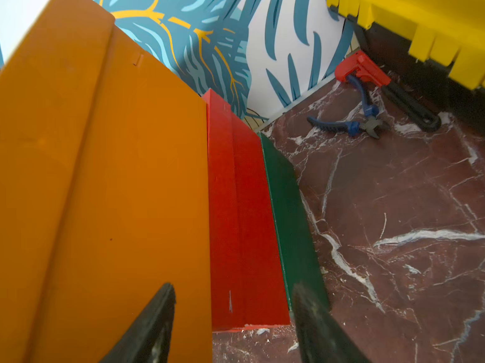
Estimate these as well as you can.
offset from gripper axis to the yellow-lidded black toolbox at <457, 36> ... right by 188 mm; up by 104 mm
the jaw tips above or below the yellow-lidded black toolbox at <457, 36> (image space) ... below
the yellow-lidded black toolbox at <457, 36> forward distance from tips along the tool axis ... 145 mm
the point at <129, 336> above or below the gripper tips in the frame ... below
